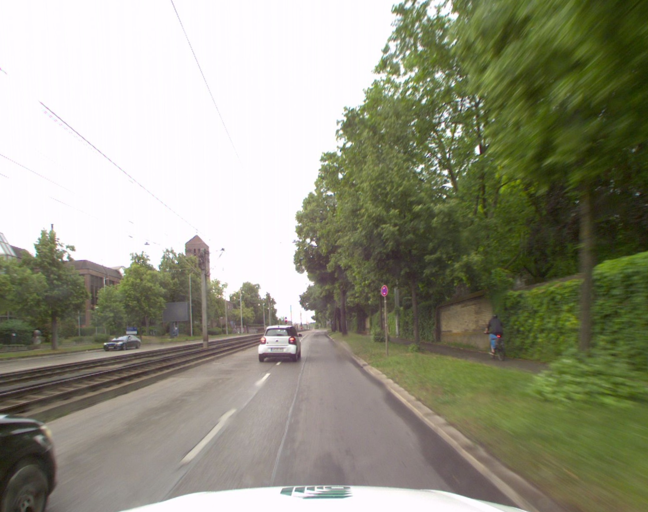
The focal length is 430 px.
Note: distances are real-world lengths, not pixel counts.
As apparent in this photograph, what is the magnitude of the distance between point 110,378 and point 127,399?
17.5 feet

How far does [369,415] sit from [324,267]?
2895cm

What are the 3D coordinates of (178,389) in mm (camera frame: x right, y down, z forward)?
(-3719, 3330, 10373)

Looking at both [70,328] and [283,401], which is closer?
[283,401]

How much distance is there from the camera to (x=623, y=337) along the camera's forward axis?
10078mm

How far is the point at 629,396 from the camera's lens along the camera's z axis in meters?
5.98

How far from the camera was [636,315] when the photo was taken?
9916 mm

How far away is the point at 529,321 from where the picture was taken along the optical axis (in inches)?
569

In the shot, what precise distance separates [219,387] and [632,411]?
8704mm

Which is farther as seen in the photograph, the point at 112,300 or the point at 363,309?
the point at 363,309

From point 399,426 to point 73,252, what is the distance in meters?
38.5

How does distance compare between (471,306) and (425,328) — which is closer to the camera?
(471,306)

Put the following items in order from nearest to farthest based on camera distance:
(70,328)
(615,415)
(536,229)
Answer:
(615,415) < (536,229) < (70,328)

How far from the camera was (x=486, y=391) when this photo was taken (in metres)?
7.51

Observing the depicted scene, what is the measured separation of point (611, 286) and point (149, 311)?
51084mm

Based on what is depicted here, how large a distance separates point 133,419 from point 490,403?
5936 mm

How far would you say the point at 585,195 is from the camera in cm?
730

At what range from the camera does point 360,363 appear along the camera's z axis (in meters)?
15.8

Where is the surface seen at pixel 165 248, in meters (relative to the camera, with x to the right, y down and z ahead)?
(-26.97, -1.06, 72.54)

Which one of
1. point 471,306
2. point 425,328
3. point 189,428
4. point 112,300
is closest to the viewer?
point 189,428

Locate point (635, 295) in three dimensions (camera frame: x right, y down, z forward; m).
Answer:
(7.15, 0.95, 10.09)

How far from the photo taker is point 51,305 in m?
35.0

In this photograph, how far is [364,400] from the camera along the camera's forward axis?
8.24 metres
